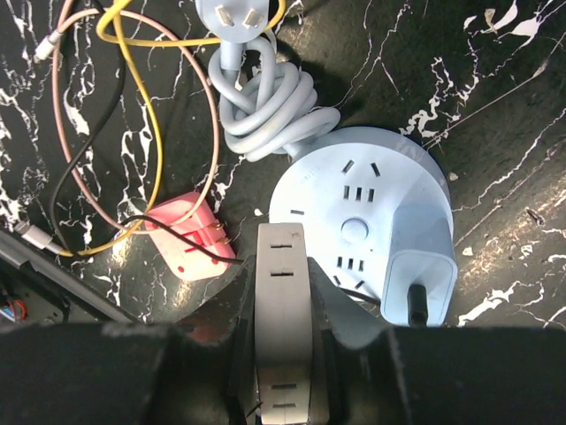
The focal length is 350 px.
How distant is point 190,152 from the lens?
0.241m

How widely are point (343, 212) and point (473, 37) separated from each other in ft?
0.337

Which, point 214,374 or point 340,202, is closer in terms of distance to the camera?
point 214,374

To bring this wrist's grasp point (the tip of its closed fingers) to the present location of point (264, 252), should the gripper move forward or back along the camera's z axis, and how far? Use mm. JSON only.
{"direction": "back", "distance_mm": 33}

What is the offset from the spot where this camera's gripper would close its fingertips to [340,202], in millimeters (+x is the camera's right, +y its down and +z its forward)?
(30, -27, 37)

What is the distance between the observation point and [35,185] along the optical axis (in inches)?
12.37

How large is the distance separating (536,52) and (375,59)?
7.1cm

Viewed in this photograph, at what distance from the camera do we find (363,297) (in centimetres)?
20.3

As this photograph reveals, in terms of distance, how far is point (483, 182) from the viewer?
0.186m

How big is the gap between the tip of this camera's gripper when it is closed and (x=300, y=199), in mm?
52

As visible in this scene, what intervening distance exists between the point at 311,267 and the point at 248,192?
126mm

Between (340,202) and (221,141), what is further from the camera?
(221,141)

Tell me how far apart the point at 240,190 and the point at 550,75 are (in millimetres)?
180

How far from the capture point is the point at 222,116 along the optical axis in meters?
0.183

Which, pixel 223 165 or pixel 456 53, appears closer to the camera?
pixel 456 53

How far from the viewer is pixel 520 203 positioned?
0.606 feet

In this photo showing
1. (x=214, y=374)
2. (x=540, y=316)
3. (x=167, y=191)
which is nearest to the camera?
(x=214, y=374)

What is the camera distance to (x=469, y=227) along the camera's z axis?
20.0 cm

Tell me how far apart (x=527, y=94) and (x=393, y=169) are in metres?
0.072

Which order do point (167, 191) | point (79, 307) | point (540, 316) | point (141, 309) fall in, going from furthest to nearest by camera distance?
point (79, 307), point (141, 309), point (167, 191), point (540, 316)

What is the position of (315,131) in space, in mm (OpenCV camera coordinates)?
(15, -43, 175)

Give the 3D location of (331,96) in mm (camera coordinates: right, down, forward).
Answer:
(25, -67, 193)

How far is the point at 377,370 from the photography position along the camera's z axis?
0.045 meters

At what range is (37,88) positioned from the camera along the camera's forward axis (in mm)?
262

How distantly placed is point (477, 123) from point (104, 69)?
0.771ft

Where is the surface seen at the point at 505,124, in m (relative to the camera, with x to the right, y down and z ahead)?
(0.109, -0.046, 0.171)

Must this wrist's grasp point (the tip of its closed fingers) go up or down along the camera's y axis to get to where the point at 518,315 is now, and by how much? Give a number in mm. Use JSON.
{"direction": "down", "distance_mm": 43}
